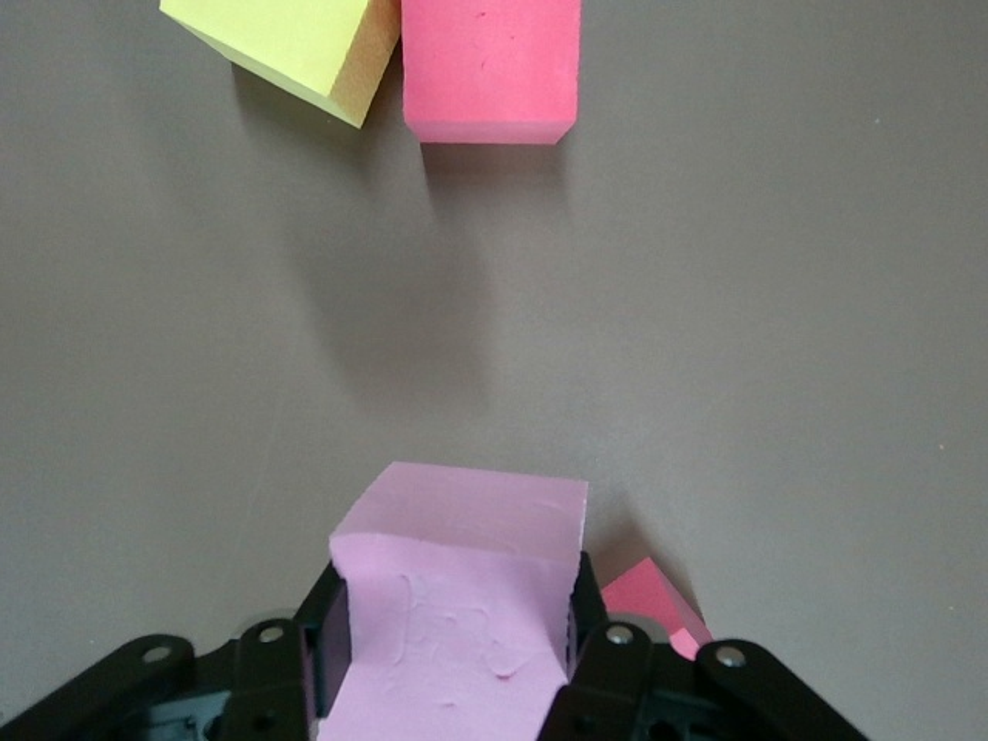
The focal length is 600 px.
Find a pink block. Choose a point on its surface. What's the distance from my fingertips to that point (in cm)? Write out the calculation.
Where the fingertips would meet: at (461, 603), depth ≈ 16.4 cm
Pink block: at (491, 65), depth ≈ 20.6 cm
Ahead = object depth - fingertip depth = 20.6 - 16.4 = 4.2 cm
Right of the fingertips ≈ 0.8 cm
Down from the fingertips ≈ -17.0 cm
Straight-line distance = √(ahead² + right² + down²) = √(4.2² + 0.8² + (-17.0)²) = 17.5 cm
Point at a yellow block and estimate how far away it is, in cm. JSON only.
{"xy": [324, 50], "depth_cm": 20.3}
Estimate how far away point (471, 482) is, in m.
0.168
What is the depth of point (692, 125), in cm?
26.9
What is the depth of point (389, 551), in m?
0.136
